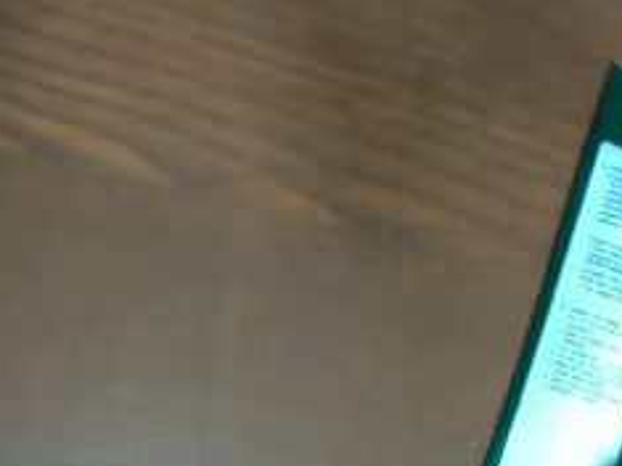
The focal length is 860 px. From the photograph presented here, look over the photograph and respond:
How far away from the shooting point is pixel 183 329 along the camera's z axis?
1.229ft

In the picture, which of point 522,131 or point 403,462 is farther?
point 522,131

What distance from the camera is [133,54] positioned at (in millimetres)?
394

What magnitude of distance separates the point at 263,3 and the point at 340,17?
34 mm

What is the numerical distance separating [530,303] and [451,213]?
54mm

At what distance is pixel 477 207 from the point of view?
15.18 inches

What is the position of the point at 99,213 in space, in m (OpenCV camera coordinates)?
(-0.085, -0.008, 0.382)

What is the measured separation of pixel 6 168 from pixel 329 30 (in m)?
0.147

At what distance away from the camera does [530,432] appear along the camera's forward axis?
358 mm

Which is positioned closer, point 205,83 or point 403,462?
point 403,462

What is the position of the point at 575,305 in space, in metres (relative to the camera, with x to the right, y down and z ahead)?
(0.117, 0.032, 0.366)

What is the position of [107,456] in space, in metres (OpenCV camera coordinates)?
(-0.079, 0.090, 0.365)

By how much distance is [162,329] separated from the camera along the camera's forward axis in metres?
0.374

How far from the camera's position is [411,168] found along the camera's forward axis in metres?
0.388

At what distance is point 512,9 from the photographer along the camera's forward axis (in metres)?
0.403

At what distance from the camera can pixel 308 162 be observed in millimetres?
388

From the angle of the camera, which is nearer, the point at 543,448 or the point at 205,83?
the point at 543,448

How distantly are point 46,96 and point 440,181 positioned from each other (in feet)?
0.556

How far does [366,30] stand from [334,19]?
0.015 m

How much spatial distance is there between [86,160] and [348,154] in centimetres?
10.8

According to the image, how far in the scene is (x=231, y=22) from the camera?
0.398 meters
